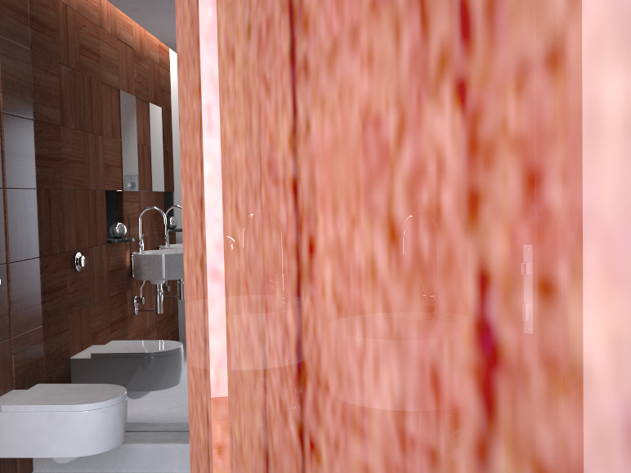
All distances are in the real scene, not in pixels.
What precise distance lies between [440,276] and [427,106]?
5 cm

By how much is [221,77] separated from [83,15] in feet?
10.2

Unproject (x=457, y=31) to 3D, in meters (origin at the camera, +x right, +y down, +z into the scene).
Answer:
(0.04, -0.06, 0.21)

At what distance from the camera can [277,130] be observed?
0.37m

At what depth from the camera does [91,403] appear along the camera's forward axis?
2768 mm

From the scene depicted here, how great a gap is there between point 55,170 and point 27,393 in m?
1.02

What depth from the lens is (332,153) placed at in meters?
0.30

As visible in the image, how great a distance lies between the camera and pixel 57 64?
331cm

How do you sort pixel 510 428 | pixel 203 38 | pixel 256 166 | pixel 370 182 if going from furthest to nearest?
pixel 203 38 > pixel 256 166 > pixel 370 182 > pixel 510 428

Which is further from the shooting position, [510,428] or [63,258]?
[63,258]

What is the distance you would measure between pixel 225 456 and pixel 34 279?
9.99 ft

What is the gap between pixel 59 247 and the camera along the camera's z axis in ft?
11.0

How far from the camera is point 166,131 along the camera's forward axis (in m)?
3.29

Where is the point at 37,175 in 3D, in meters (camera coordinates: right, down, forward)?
(-1.29, -0.28, 3.34)

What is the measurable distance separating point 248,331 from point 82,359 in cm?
317

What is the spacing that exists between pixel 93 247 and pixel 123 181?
337 mm

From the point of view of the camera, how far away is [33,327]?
3276 mm

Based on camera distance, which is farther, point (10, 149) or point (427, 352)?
point (10, 149)

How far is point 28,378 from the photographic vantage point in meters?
3.22

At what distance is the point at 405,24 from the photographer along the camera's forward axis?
0.78ft

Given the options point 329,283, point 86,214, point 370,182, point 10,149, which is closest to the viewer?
point 370,182

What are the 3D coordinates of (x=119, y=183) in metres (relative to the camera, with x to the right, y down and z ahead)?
(-0.90, -0.24, 3.32)
